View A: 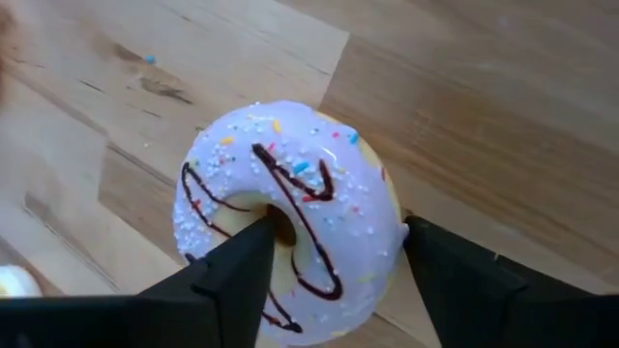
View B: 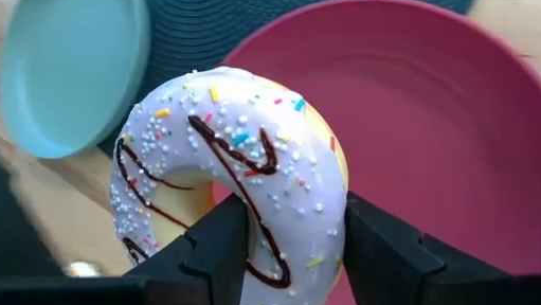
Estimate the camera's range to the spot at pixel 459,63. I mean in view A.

3.6 inches

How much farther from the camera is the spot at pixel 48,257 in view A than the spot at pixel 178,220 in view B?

3.3 inches

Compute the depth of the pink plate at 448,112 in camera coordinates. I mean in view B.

6.7 inches

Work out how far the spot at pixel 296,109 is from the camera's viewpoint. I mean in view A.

3.5 inches

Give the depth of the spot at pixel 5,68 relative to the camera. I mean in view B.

13.7 inches

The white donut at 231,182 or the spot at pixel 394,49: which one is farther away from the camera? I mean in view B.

The spot at pixel 394,49

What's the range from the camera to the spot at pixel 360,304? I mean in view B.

3.4 inches

